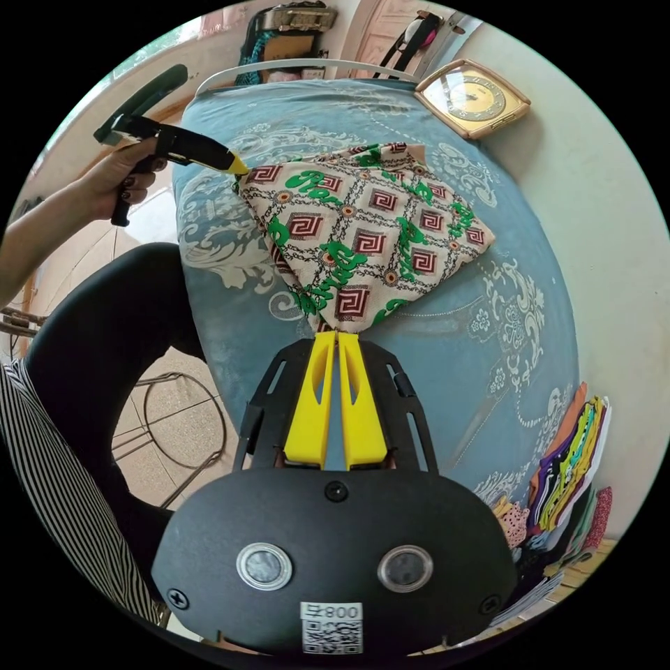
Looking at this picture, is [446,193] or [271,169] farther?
[446,193]

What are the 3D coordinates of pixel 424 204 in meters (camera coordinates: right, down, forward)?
(0.182, -0.282, 0.326)

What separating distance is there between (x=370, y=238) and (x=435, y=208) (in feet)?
0.62

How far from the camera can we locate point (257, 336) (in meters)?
0.26

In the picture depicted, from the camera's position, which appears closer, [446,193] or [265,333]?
[265,333]

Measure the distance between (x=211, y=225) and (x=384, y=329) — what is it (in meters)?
0.34

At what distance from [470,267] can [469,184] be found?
325 millimetres

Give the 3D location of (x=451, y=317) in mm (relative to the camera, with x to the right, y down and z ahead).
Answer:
(210, -39, 321)

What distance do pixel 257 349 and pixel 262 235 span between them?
180 mm

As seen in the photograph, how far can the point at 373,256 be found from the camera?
0.980 ft

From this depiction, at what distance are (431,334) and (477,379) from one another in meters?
0.14

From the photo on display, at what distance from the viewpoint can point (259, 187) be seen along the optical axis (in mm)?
269

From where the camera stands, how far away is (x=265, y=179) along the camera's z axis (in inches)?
10.66

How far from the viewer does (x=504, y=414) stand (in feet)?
1.10

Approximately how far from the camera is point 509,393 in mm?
338

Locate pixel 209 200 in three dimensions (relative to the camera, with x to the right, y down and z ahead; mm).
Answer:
(-235, -255, 258)

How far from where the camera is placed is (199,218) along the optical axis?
0.25m

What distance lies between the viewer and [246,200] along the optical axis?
269mm

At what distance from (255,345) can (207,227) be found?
22.5cm

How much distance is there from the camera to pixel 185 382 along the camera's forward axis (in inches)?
31.41
